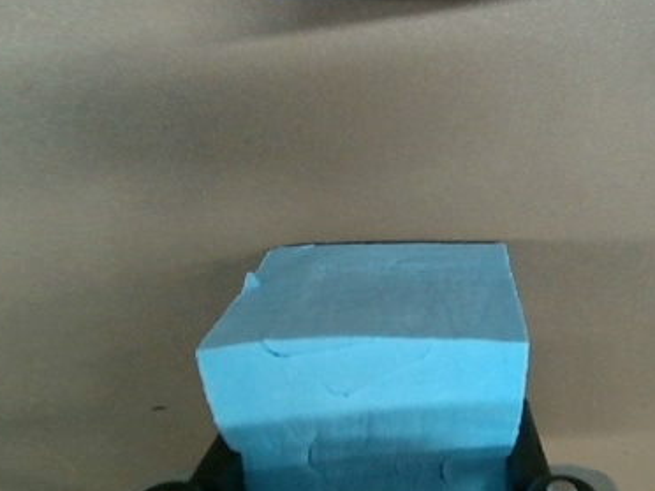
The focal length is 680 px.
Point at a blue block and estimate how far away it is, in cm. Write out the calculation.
Pixel: (363, 365)
Endpoints: (219, 427), (516, 427)
Apparent size = 516 − 219 = 297 px
Actual size ≈ 5.6 cm
Distance from the camera = focal length × actual size ÷ apparent size = 680 × 5.6 ÷ 297 = 12.8 cm
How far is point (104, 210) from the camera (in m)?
0.168
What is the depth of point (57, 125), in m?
0.162
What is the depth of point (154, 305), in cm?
17.5
